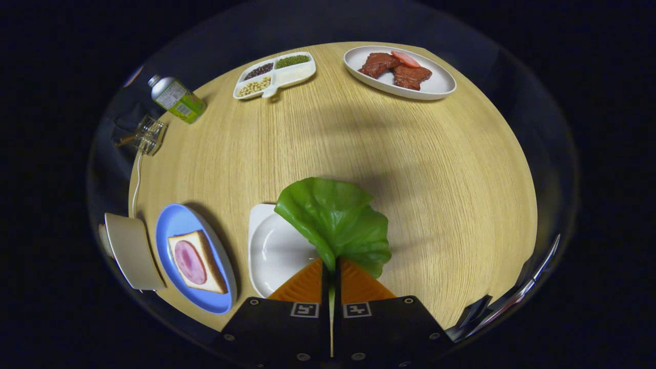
Which one is closer up, the leafy greens at column 336, row 220 or the white tray at column 272, row 251?
[A] the white tray
[B] the leafy greens

B

Depth check: is the spot at pixel column 391, row 287 in front of the white divided dish at column 294, row 74 from the camera's point of view?
[A] No
[B] Yes

B

What's the range from the camera to the spot at pixel column 446, row 103?
[A] 17.3 cm
[B] 29.5 cm

A

How far back from the lens is the oval white plate at column 435, row 85?
[A] 25.6 cm
[B] 18.0 cm

B

Is the spot at pixel column 366, row 296 nearer to the point the photo was taken from than the round wooden tabletop at column 419, row 168?
[A] No
[B] Yes

B

